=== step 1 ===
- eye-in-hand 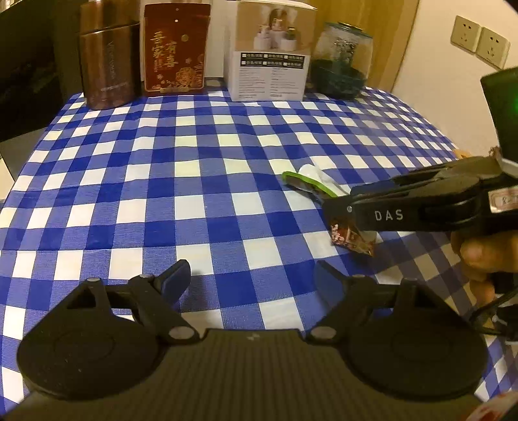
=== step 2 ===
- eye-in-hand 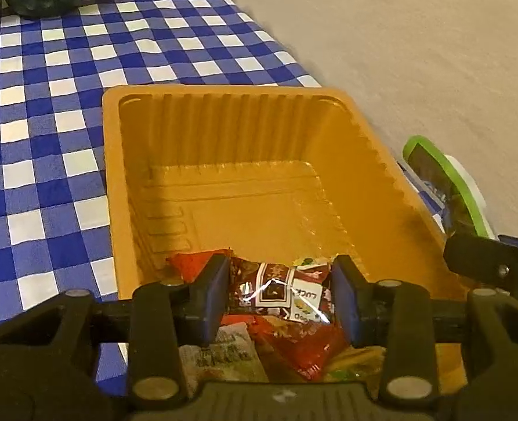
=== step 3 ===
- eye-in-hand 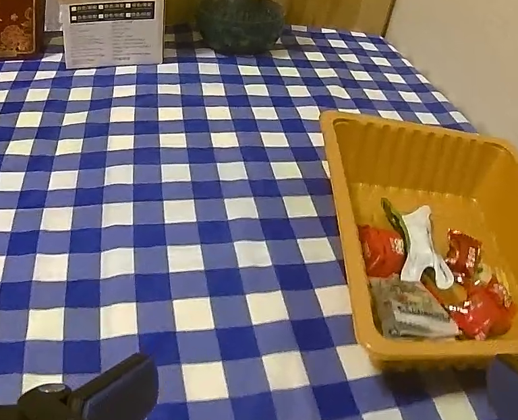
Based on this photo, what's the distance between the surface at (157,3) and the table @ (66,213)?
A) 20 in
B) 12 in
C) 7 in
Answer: B
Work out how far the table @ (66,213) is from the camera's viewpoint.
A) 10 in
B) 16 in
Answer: B
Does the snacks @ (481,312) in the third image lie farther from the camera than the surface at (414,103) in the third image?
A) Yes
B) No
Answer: B
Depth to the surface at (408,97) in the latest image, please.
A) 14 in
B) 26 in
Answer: B
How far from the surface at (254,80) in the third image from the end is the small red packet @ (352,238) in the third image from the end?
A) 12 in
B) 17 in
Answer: A
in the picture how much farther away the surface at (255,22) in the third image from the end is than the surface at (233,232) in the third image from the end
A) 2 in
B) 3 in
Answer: B
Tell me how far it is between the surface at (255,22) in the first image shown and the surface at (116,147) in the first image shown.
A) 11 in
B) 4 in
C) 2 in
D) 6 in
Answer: A
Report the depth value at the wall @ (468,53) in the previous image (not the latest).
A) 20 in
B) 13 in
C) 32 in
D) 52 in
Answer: B
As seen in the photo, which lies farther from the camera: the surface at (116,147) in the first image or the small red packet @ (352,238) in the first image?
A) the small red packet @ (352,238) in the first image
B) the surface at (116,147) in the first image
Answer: B
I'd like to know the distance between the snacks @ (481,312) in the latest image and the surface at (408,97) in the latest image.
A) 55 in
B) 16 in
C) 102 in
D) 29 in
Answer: B
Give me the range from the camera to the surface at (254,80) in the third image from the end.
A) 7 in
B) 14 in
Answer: B
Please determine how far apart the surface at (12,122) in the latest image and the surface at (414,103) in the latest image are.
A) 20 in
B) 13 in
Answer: A
